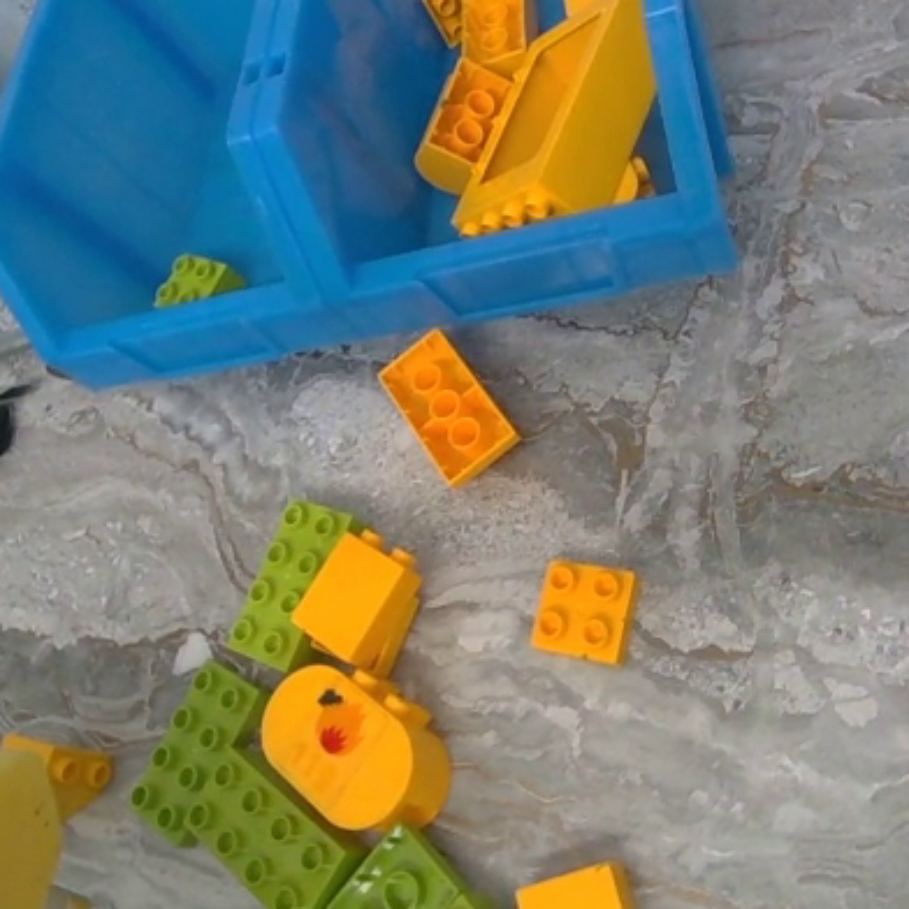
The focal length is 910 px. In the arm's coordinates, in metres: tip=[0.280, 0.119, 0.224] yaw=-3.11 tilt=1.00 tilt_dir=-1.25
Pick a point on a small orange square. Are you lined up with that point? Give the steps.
Small orange square: at (585, 613)
Going straight down, the gripper lands at: (793, 870)
Error right in the image ≈ -0.053 m
Error up in the image ≈ 0.082 m
Image right, in the arm's axes = (cos(yaw), sin(yaw)) = (cos(-3.11), sin(-3.11)) = (-1.000, -0.032)
Image up, in the arm's axes = (-sin(yaw), cos(yaw)) = (0.032, -1.000)
Move = error right × image right + error up × image up = -0.053 × (-1.000, -0.032) + 0.082 × (0.032, -1.000) = (0.056, -0.080) m
Target = tip + move = (0.280, 0.119) + (0.056, -0.080) = (0.336, 0.039) m
Distance to move = √(0.056² + (-0.080)²) = 0.098 m
Lined up (within 0.02 m)? 0.098 ≥ 0.02, so no
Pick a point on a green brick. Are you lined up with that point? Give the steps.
Green brick: at (265, 636)
Going straight down, the gripper lands at: (793, 870)
Error right in the image ≈ -0.174 m
Error up in the image ≈ 0.086 m
Image right, in the arm's axes = (cos(yaw), sin(yaw)) = (cos(-3.11), sin(-3.11)) = (-1.000, -0.032)
Image up, in the arm's axes = (-sin(yaw), cos(yaw)) = (0.032, -1.000)
Move = error right × image right + error up × image up = -0.174 × (-1.000, -0.032) + 0.086 × (0.032, -1.000) = (0.177, -0.080) m
Target = tip + move = (0.280, 0.119) + (0.177, -0.080) = (0.457, 0.039) m
Distance to move = √(0.177² + (-0.080)²) = 0.194 m
Lined up (within 0.02 m)? 0.194 ≥ 0.02, so no
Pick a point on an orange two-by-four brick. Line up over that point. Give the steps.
Orange two-by-four brick: at (455, 418)
Going straight down, the gripper lands at: (793, 870)
Error right in the image ≈ -0.095 m
Error up in the image ≈ 0.160 m
Image right, in the arm's axes = (cos(yaw), sin(yaw)) = (cos(-3.11), sin(-3.11)) = (-1.000, -0.032)
Image up, in the arm's axes = (-sin(yaw), cos(yaw)) = (0.032, -1.000)
Move = error right × image right + error up × image up = -0.095 × (-1.000, -0.032) + 0.160 × (0.032, -1.000) = (0.100, -0.157) m
Target = tip + move = (0.280, 0.119) + (0.100, -0.157) = (0.380, -0.038) m
Distance to move = √(0.100² + (-0.157)²) = 0.186 m
Lined up before the move (within 0.02 m)? 0.186 ≥ 0.02, so no
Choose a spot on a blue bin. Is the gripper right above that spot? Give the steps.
Blue bin: at (256, 117)
Going straight down, the gripper lands at: (793, 870)
Error right in the image ≈ -0.126 m
Error up in the image ≈ 0.243 m
Image right, in the arm's axes = (cos(yaw), sin(yaw)) = (cos(-3.11), sin(-3.11)) = (-1.000, -0.032)
Image up, in the arm's axes = (-sin(yaw), cos(yaw)) = (0.032, -1.000)
Move = error right × image right + error up × image up = -0.126 × (-1.000, -0.032) + 0.243 × (0.032, -1.000) = (0.134, -0.239) m
Target = tip + move = (0.280, 0.119) + (0.134, -0.239) = (0.414, -0.120) m
Distance to move = √(0.134² + (-0.239)²) = 0.274 m
Lined up (within 0.02 m)? 0.274 ≥ 0.02, so no
